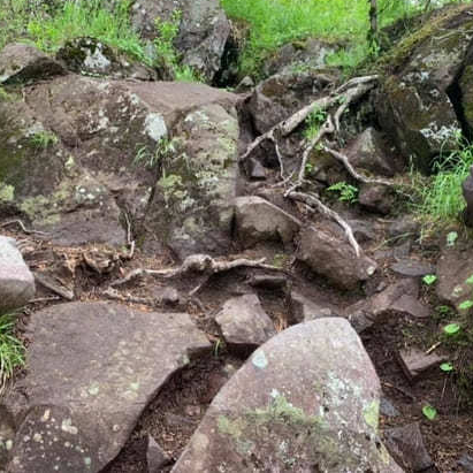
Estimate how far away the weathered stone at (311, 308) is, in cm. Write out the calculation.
Endpoints: (289, 295), (331, 315)
Physical size ≈ 38.6 cm
Size in the image = sqrt((331 - 289)^2 + (315 - 295)^2) = 47 px
Focal length ≈ 420 px
Distance = focal length * physical size / size in the image = 420 * 38.6 / 47 = 344.9 cm
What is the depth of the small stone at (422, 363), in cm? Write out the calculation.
Endpoints: (397, 360), (447, 360)
Physical size ≈ 34.0 cm
Size in the image = 447 - 397 = 50 px
Distance = focal length * physical size / size in the image = 420 * 34.0 / 50 = 285.6 cm
